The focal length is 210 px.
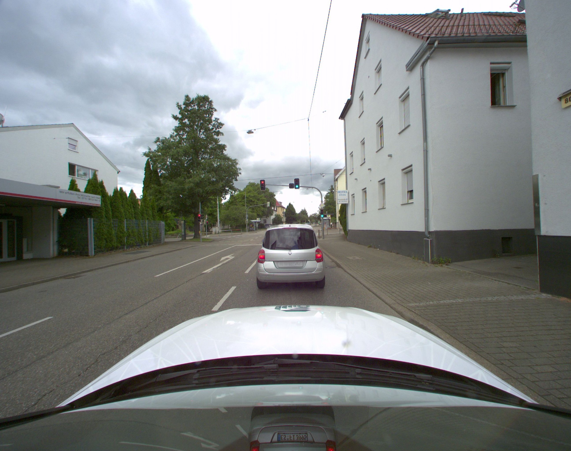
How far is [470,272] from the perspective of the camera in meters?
5.57

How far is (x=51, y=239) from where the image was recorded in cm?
1187

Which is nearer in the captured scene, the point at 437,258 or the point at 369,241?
the point at 437,258

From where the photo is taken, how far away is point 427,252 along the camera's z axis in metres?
7.21

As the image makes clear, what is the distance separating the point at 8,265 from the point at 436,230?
17869 mm

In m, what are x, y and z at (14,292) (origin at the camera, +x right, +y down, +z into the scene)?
(-7.60, 1.86, 5.91)

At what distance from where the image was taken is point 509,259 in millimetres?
6462

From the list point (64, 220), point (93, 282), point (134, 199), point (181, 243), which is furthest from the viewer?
point (181, 243)

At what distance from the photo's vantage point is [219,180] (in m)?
25.6

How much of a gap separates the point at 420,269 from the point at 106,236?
16.4 metres

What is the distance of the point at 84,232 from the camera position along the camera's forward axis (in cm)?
1221

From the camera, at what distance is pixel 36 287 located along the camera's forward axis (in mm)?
6424

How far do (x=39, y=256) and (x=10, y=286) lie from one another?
26.4 feet

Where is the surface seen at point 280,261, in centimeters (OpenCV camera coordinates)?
(-21, 84, 485)

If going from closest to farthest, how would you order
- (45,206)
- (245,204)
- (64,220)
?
(45,206)
(64,220)
(245,204)

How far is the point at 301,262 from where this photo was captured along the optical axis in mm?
4846

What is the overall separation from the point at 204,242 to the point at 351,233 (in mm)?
15073

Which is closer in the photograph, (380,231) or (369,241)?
(380,231)

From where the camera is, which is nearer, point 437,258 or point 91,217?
point 437,258

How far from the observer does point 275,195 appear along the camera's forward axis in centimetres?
7052

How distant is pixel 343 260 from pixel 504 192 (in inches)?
223

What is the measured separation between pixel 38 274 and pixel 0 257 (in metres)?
7.99

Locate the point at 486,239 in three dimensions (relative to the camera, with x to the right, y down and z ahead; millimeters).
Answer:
(6411, 492, 6960)
